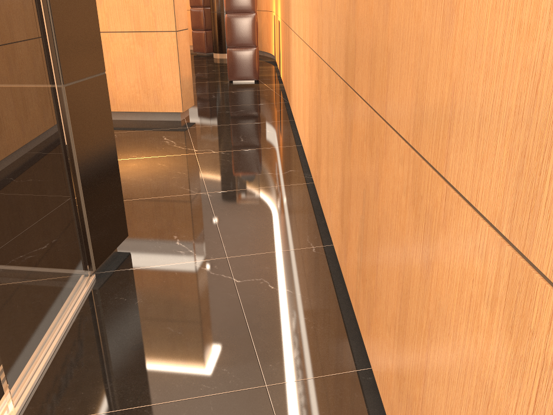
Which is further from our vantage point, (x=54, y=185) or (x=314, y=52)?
(x=314, y=52)

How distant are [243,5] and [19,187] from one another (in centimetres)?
657

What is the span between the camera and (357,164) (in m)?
1.92

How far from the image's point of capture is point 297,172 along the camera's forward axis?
402 cm

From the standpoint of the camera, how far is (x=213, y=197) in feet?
11.7

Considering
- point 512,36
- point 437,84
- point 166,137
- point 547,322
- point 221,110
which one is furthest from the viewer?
point 221,110

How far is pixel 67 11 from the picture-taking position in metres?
2.19

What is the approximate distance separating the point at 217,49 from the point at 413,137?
34.9 ft

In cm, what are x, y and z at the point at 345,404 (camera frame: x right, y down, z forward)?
(23, 66, 175)

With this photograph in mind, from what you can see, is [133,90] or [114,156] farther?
[133,90]

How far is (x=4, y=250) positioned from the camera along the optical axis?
1693mm

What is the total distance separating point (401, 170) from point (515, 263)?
0.61m

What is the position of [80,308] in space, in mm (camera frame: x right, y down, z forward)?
(-867, 449, 2308)

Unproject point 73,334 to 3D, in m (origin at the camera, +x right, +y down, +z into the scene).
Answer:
(-0.83, 0.52, 2.13)

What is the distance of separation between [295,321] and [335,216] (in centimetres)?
57

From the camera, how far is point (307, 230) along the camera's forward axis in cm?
303

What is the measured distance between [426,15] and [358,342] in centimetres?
134

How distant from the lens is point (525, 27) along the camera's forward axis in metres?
0.69

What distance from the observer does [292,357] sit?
198 centimetres

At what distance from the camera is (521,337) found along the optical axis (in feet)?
2.38

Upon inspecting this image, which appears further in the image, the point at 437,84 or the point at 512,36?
the point at 437,84

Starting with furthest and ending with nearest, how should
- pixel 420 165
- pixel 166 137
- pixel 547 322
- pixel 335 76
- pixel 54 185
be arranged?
pixel 166 137
pixel 335 76
pixel 54 185
pixel 420 165
pixel 547 322

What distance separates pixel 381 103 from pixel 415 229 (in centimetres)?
46
